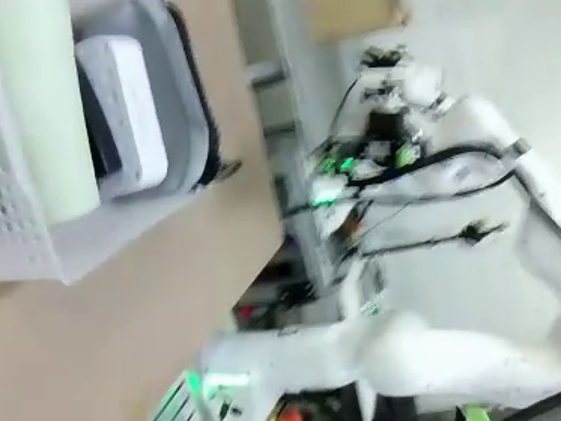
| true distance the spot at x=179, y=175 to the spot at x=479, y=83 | 289 centimetres |
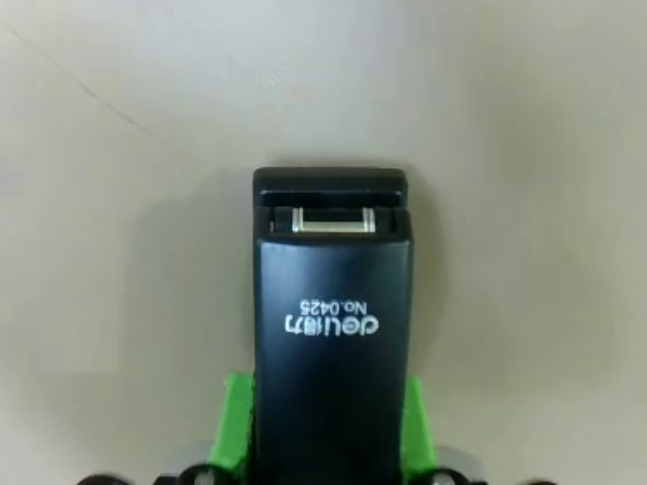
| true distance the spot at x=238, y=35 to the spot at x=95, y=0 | 4 centimetres |
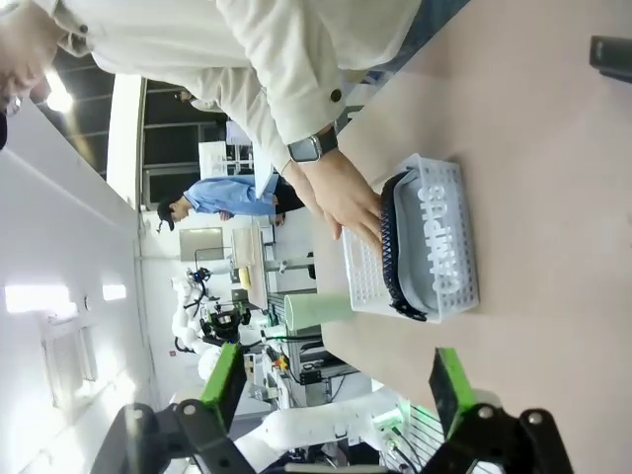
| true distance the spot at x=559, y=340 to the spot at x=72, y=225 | 368 centimetres |
